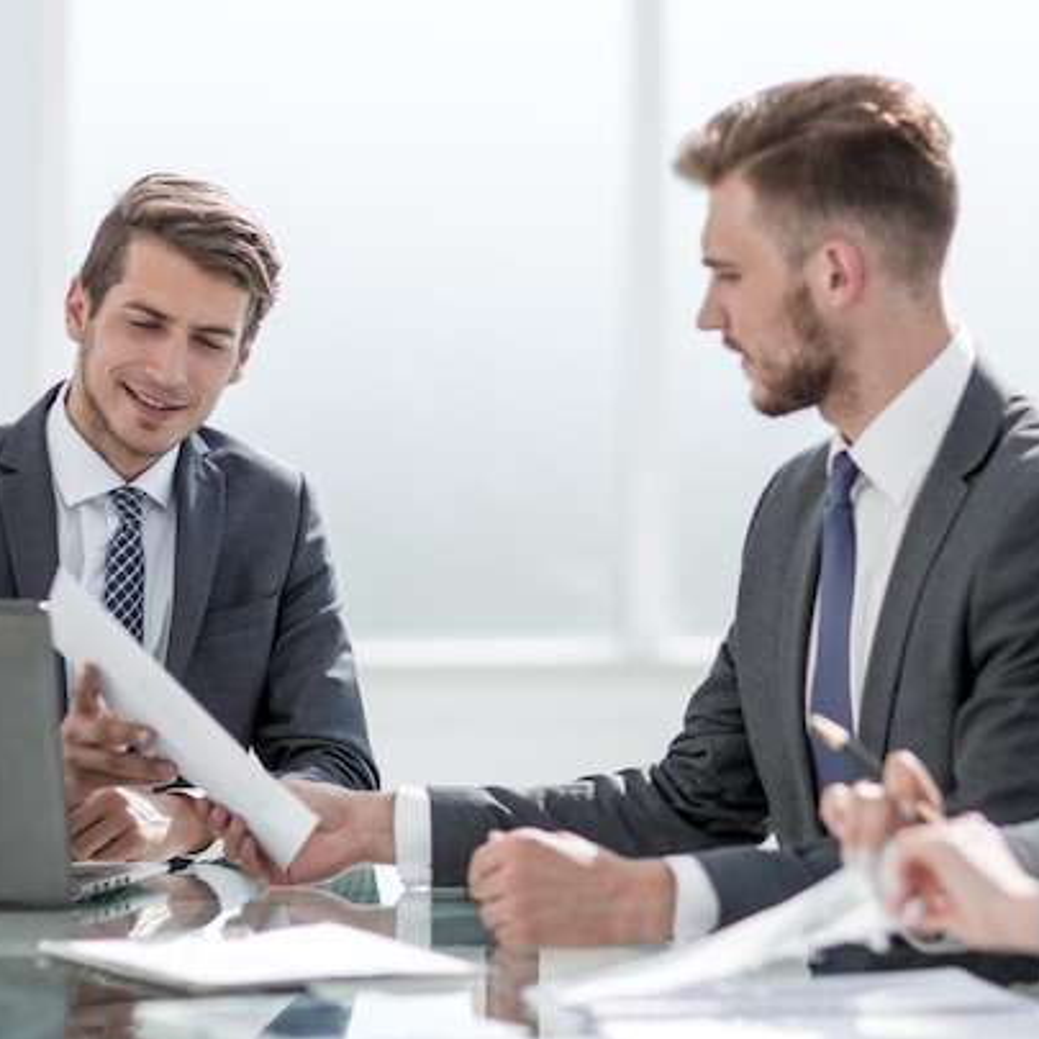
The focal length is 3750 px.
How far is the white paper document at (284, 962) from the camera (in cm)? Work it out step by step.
Edges: (39, 946), (475, 973)
Physical size ≈ 25.5 cm
Size in the image = √((475 − 39)² + (973 − 946)²) = 437 px
Depth = focal length × physical size ÷ size in the image = 3750 × 25.5 ÷ 437 = 218.8 cm
